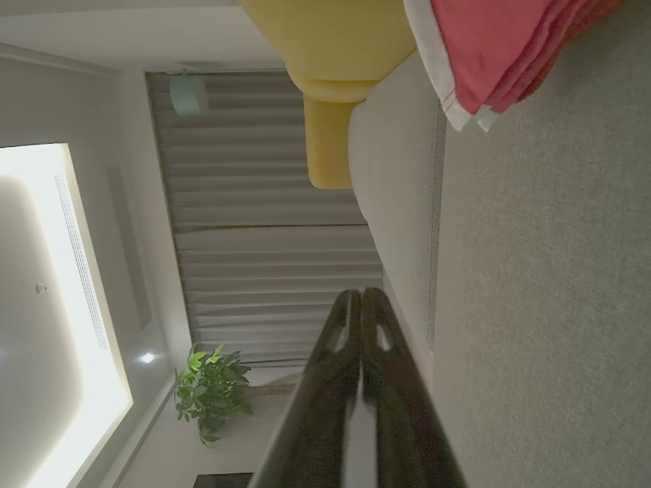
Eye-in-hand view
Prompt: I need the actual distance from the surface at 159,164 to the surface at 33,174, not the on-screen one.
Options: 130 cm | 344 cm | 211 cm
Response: 130 cm

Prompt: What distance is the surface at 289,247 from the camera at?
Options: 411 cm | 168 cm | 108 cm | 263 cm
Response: 411 cm

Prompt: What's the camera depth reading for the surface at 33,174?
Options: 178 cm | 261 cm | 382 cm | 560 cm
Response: 261 cm

